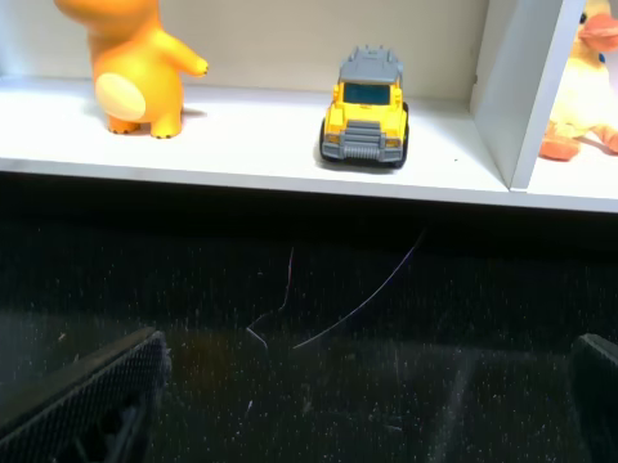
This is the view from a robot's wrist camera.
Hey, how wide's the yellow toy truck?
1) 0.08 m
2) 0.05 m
2
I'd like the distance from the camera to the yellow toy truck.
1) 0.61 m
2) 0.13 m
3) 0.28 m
3
